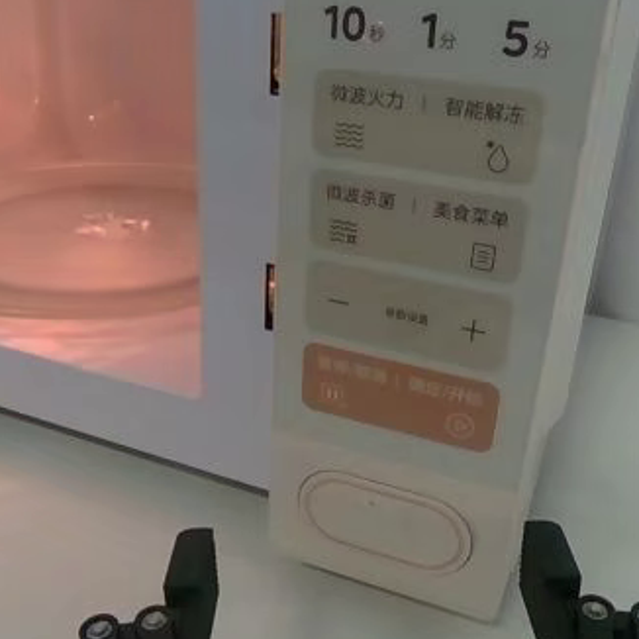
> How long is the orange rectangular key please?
5.8 cm.
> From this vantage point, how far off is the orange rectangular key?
22.6 cm.
